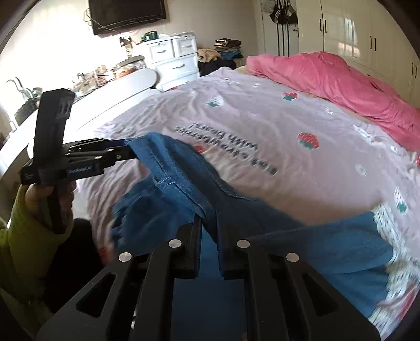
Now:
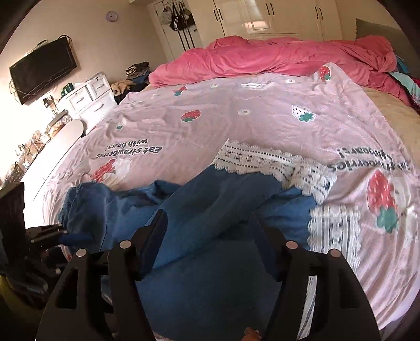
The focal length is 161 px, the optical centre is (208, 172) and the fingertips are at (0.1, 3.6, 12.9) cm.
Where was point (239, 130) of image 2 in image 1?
[356, 195]
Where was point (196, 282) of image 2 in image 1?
out of view
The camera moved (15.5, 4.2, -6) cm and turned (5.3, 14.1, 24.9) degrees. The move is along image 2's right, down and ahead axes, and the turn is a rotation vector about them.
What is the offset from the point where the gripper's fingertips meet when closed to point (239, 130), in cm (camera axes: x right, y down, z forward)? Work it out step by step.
Match in image 1: (356, 195)
Lens distortion: too large to triangulate
Estimated depth ≈ 32.8 cm
Right of the camera ≈ 6.5 cm
Down from the camera ≈ -8.7 cm
From the fingertips = (right, down, depth) - fingertips = (6.5, -8.7, 32.8) - (0.1, 3.6, 12.9) = (6.4, -12.3, 19.9) cm
Between the fingers? no
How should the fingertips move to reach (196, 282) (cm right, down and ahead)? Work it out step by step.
Match in image 1: out of view, so can't triangulate
Estimated depth ≈ 14.1 cm
Right of the camera ≈ -1.3 cm
Down from the camera ≈ 11.7 cm
From the fingertips = (right, down, depth) - fingertips = (-1.3, 11.7, 14.1) - (0.1, 3.6, 12.9) = (-1.4, 8.1, 1.2) cm
Between the fingers? no
